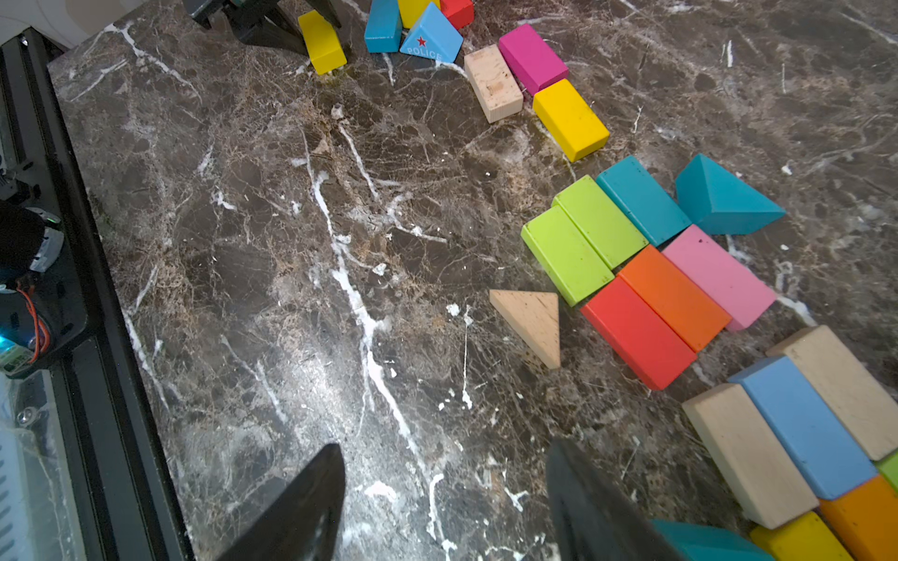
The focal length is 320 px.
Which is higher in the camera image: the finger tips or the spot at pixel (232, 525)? The finger tips.
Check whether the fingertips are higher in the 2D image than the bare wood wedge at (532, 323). No.
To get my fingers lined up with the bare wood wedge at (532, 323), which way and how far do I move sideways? Right 4.9 centimetres.
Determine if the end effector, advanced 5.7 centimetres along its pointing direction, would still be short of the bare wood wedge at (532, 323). Yes.
